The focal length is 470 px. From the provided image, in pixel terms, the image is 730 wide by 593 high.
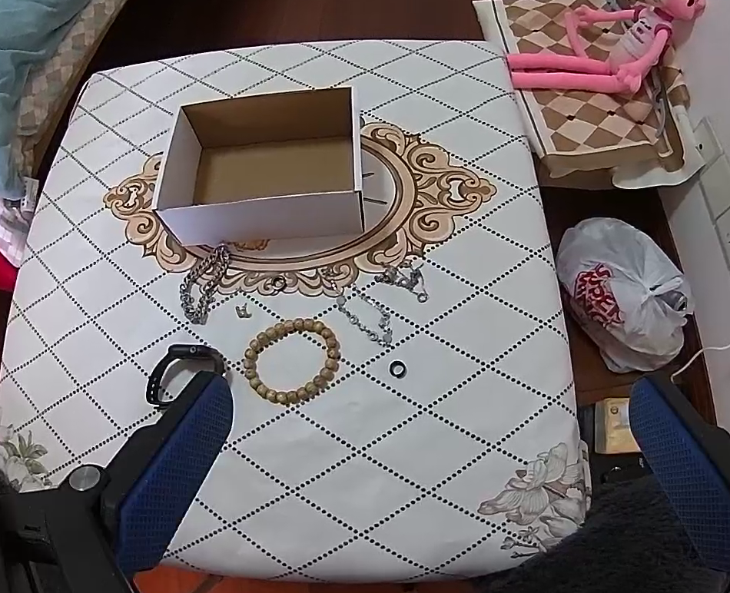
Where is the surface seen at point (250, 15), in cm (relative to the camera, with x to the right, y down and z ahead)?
(-37.4, -82.8, 122.5)

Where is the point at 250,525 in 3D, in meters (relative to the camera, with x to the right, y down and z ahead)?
(-0.098, 0.189, 0.350)

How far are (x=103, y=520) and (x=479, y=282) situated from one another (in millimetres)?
380

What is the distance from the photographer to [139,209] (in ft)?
1.517

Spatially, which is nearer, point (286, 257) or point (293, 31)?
point (286, 257)

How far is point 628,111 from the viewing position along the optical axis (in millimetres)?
766

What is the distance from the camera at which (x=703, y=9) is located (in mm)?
558

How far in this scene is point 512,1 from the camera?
2.813 feet

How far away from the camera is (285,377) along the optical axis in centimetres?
39.4

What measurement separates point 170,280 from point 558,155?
638 mm

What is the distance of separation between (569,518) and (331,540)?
0.631ft

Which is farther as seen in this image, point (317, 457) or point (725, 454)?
point (317, 457)

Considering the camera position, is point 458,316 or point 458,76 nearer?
point 458,316

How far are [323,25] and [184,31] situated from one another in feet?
1.471

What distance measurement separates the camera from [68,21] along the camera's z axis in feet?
1.929

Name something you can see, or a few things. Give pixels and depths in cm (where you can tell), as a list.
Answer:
- pink plush toy (649, 29): 64.1 cm
- plastic bag (627, 290): 67.5 cm
- chunky silver chain (204, 283)
- thin silver chain (373, 310)
- empty white cardboard box (260, 172): 46.6 cm
- small black ring (397, 369)

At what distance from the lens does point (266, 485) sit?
36.3 cm

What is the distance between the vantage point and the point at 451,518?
0.344m
